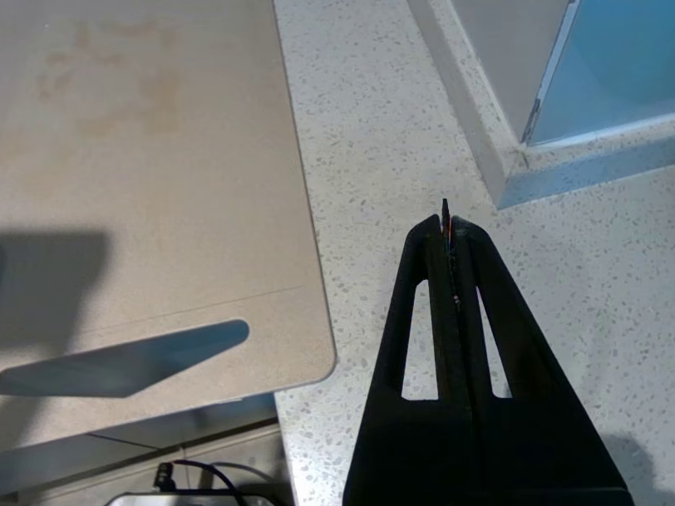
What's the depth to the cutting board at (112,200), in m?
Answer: Around 0.375 m
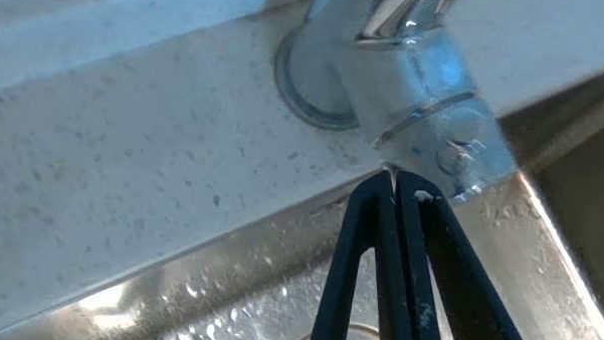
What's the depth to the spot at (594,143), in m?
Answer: Around 0.462 m
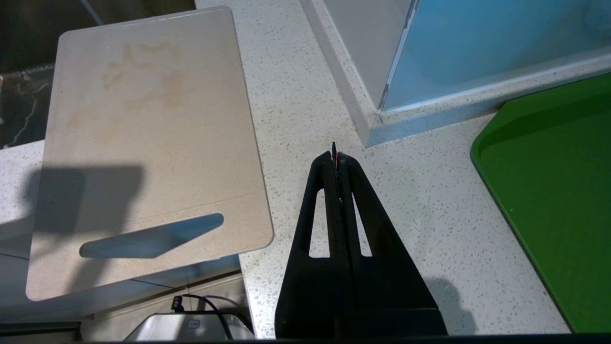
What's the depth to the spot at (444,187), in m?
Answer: Around 0.344 m
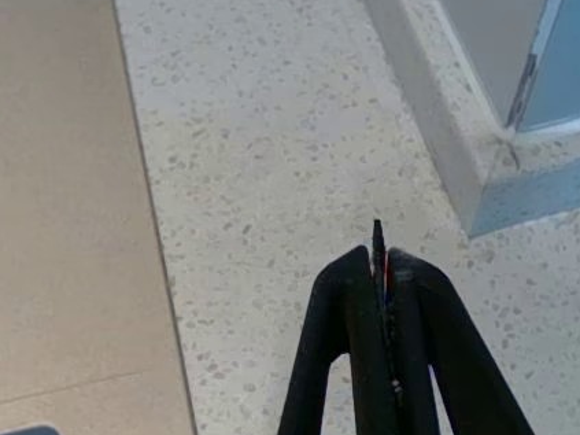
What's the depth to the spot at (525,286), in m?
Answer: Around 0.352 m
